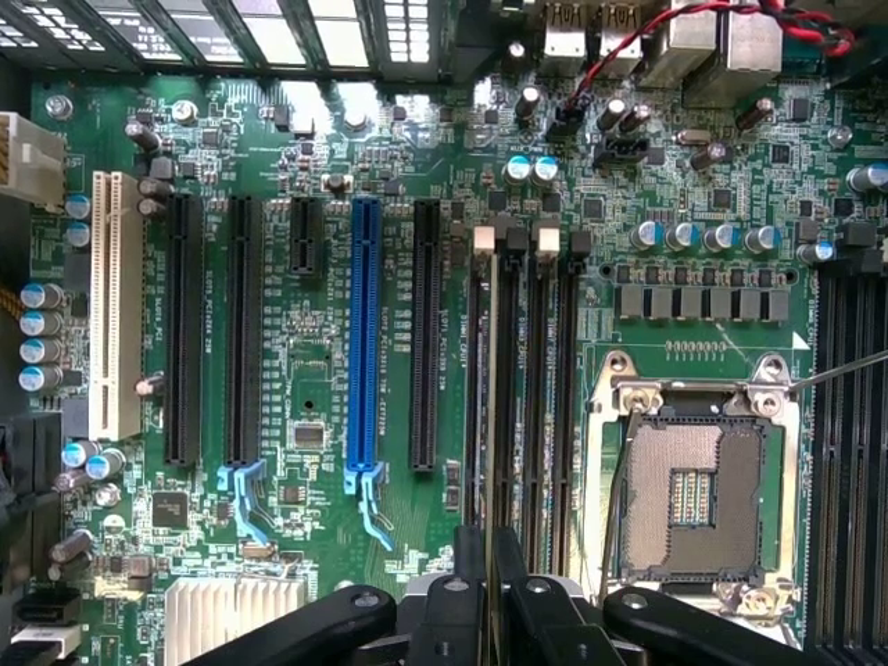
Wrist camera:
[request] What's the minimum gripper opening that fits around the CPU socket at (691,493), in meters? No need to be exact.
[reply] approx. 0.05 m
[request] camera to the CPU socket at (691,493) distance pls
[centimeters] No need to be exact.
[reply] approx. 19 cm
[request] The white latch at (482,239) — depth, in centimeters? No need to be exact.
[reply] approx. 17 cm
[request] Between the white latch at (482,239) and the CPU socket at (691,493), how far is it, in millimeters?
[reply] approx. 116 mm
